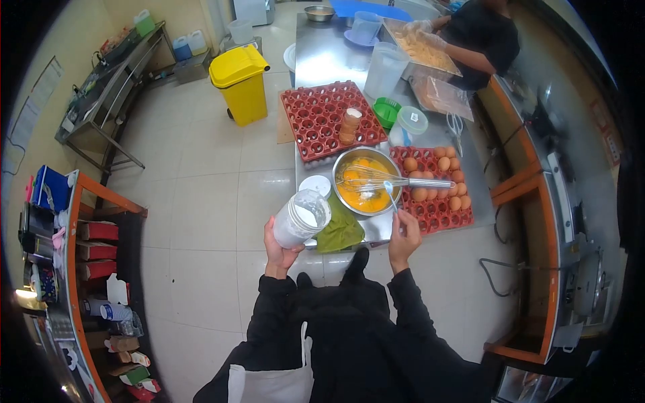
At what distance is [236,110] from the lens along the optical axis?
57.47 inches

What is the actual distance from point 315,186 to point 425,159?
390mm

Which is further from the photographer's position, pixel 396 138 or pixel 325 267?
pixel 325 267

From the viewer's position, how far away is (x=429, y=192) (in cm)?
56.9

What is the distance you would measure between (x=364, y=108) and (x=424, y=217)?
421mm

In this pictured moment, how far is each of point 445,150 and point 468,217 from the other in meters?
0.25

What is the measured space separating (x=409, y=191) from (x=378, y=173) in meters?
0.11

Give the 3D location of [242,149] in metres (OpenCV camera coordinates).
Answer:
(-0.625, -0.412, 1.597)

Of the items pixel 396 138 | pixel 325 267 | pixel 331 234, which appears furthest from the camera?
pixel 325 267

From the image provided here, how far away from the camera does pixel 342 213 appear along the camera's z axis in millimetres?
571

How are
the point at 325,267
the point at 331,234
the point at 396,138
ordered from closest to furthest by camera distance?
the point at 331,234, the point at 396,138, the point at 325,267

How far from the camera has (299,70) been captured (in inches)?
30.65

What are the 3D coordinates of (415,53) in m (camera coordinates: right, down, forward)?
(0.535, -0.805, 0.839)

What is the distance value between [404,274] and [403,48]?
3.705 feet

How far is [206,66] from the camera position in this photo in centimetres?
164.1

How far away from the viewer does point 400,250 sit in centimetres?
43.9

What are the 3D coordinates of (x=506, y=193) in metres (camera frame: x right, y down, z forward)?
(1.644, -0.060, 1.254)

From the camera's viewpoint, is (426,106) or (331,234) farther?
(426,106)

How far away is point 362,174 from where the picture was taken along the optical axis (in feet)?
2.00

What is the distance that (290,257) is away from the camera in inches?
18.30

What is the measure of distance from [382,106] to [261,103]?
1.15m

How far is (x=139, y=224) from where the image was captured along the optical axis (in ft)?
3.80
